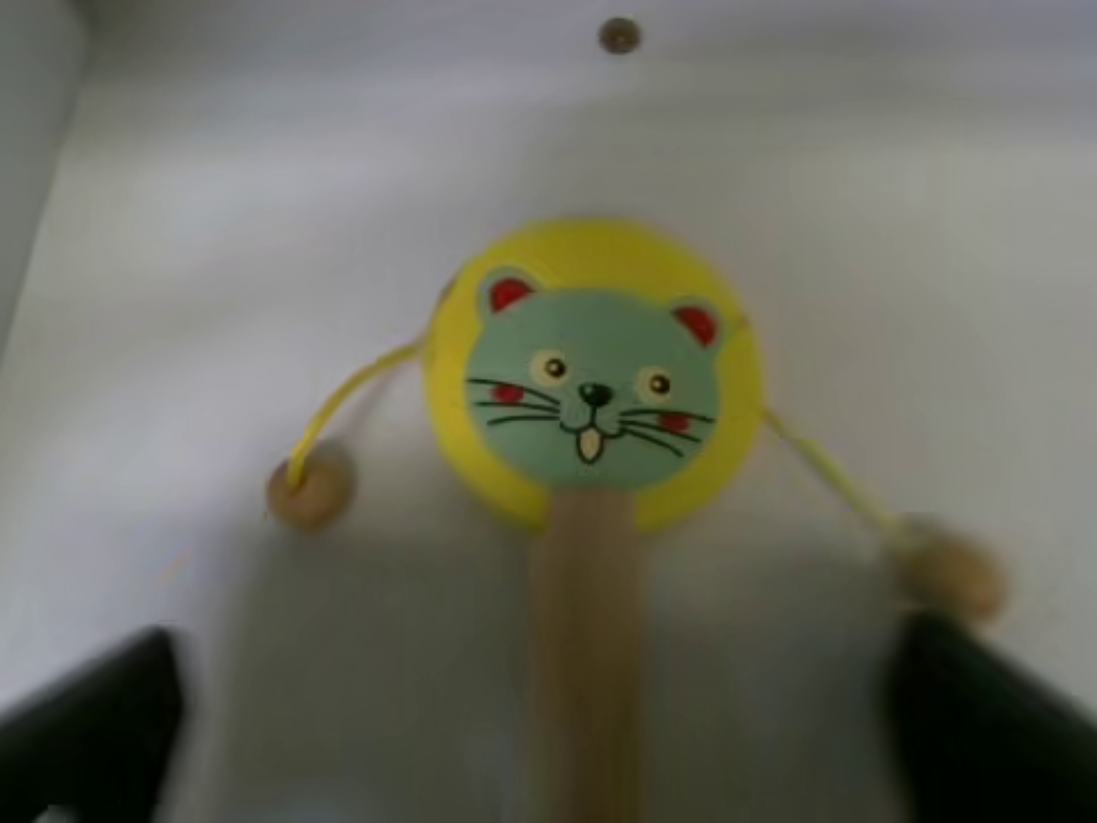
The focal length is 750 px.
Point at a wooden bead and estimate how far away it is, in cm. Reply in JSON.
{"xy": [307, 506], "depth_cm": 12.5}
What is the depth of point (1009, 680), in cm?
8.3
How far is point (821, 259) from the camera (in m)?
0.13
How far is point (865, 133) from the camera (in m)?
0.14
